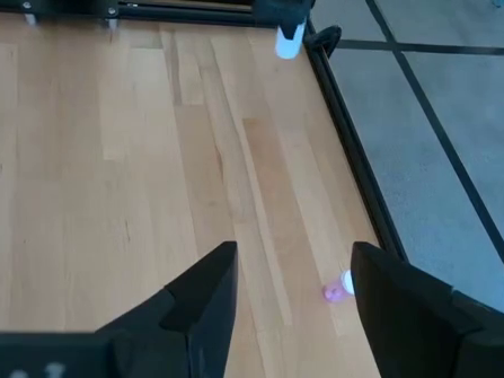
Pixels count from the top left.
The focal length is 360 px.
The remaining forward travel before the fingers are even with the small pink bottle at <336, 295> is 0.27 metres.
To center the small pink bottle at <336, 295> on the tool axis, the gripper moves 0.09 metres to the right and 0.21 metres down.
